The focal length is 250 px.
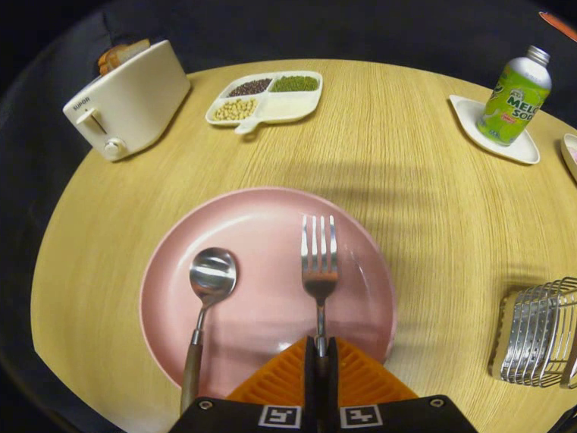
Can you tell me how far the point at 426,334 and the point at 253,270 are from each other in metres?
0.159

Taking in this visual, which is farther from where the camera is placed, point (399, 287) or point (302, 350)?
point (399, 287)

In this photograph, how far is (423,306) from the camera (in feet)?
0.562

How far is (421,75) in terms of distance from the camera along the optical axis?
0.350 metres

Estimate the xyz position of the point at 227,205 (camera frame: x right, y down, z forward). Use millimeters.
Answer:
(-55, -12, 218)

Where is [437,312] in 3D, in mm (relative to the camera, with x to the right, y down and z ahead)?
(124, 90, 166)

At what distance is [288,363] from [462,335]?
0.160 metres

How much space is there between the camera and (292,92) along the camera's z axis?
12.24 inches

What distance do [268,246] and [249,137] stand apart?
0.169 m

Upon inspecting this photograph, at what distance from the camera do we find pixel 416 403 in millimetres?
52

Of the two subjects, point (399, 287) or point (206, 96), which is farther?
point (206, 96)

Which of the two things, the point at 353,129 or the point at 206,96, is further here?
the point at 206,96

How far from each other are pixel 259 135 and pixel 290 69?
23.3 centimetres

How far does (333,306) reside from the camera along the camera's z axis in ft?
0.576

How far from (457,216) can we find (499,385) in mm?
206

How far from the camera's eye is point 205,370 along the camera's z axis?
0.527 feet

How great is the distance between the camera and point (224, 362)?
16.6 cm

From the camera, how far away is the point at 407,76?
0.346 metres

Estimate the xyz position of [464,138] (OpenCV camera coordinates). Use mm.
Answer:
(222, -126, 250)

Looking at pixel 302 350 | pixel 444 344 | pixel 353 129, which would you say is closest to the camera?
pixel 302 350

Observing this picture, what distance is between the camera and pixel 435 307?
0.552 ft

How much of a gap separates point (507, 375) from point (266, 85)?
50.3cm

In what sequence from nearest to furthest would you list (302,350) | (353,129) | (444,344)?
(302,350)
(444,344)
(353,129)
